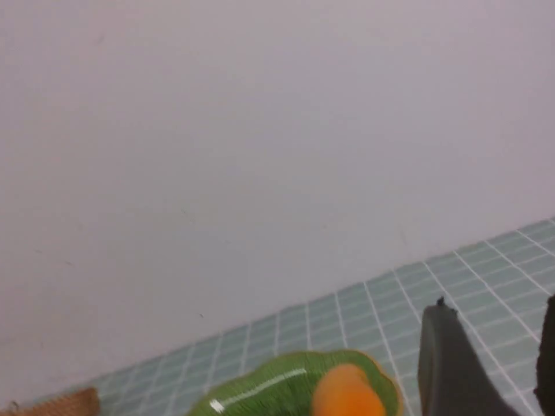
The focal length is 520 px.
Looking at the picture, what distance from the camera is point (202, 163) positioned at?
732 millimetres

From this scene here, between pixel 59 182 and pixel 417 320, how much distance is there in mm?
514

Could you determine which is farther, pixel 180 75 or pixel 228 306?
pixel 228 306

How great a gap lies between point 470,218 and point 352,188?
7.47 inches

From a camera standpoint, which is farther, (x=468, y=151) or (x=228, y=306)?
(x=228, y=306)

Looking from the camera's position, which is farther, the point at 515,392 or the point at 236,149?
the point at 236,149

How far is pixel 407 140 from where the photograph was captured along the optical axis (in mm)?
732

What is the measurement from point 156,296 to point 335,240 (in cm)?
28.7

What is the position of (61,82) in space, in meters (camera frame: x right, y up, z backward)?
(-0.276, 0.160, -0.687)

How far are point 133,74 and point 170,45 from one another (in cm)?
6.2

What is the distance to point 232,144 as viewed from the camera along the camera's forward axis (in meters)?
0.72

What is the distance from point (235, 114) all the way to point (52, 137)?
24.4cm

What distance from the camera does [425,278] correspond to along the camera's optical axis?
0.75m

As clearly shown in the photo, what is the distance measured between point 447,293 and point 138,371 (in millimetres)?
496

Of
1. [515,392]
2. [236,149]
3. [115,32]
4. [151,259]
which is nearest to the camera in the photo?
[515,392]

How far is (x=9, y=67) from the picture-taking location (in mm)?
678

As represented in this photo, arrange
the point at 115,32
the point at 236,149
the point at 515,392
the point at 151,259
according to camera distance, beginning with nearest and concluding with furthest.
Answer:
the point at 515,392, the point at 115,32, the point at 236,149, the point at 151,259

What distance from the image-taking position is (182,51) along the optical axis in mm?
675

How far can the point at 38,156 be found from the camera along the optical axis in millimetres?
721

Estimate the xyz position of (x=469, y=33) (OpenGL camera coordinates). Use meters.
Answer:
(0.250, 0.227, -0.683)

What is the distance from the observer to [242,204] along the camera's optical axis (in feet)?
2.49

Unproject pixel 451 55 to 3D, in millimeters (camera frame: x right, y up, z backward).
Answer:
(229, 201, -692)

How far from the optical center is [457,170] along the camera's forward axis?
0.75 m
